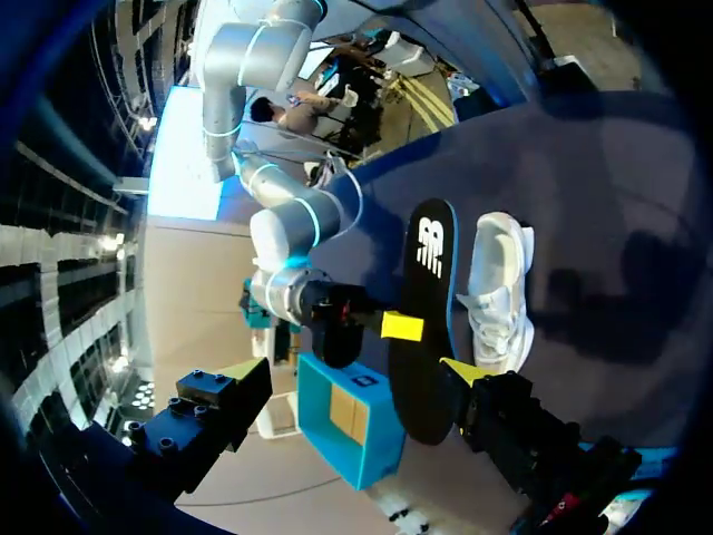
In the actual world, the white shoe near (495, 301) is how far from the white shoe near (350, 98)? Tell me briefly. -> roughly 2104 mm
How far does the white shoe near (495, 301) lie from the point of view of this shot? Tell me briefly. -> The depth is 249 mm.
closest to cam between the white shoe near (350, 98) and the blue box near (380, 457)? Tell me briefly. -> The nearer one is the blue box.
